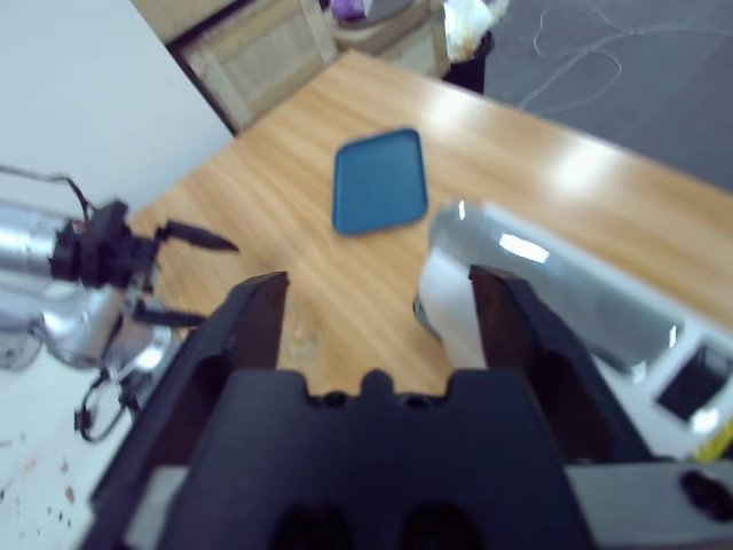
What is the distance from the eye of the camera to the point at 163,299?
24.68 inches

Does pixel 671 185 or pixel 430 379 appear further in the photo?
pixel 671 185

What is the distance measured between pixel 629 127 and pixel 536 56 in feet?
2.268

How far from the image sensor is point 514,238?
0.237 meters

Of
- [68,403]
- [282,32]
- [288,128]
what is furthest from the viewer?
[282,32]

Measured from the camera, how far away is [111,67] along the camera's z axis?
2.062ft

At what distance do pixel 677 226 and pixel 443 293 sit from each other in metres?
0.388

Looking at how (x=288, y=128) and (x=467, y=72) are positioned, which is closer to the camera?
(x=288, y=128)

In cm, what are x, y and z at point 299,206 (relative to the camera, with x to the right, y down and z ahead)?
(-14.5, -16.1, 64.4)

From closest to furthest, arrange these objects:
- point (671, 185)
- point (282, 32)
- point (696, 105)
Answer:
point (671, 185) → point (282, 32) → point (696, 105)

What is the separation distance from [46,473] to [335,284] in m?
0.552

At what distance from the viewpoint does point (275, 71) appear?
3.189 ft

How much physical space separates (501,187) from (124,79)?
2.436ft

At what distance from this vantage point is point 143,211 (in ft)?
2.549

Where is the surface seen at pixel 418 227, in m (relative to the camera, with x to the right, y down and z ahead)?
(0.068, -0.103, 0.545)

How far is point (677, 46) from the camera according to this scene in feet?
5.095

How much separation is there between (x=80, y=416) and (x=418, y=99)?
2.719 ft

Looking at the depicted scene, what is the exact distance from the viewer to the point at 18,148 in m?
0.604

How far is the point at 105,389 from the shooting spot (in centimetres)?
56.2

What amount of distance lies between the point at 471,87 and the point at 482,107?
3.765 feet

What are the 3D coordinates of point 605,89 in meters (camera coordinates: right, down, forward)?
(1.054, -0.928, 1.543)

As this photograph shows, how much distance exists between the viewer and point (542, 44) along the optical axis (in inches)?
71.26
